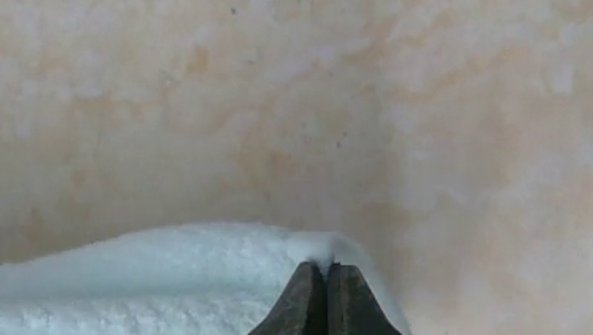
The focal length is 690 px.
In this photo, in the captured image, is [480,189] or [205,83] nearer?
[480,189]

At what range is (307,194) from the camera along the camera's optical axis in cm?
41.8

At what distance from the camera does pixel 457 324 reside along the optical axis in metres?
0.387

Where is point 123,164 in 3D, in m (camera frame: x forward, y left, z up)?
(0.456, 0.111, 0.002)

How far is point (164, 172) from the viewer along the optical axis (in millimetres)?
447

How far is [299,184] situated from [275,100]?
54 mm

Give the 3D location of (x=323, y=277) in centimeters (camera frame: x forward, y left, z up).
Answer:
(13.1, -0.5, -2.1)

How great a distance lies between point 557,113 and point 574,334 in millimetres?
123

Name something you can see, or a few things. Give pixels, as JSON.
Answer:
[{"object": "fabric", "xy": [251, 264]}]

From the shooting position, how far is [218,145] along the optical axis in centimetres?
43.7

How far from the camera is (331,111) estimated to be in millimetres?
415

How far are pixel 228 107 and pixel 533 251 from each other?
204mm

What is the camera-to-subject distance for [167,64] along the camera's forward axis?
0.450 metres

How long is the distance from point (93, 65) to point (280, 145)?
0.142 metres

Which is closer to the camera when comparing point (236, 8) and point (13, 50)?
point (236, 8)

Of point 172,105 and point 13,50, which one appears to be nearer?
point 172,105

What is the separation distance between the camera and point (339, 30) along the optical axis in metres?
0.416

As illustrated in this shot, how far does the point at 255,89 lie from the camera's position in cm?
43.1
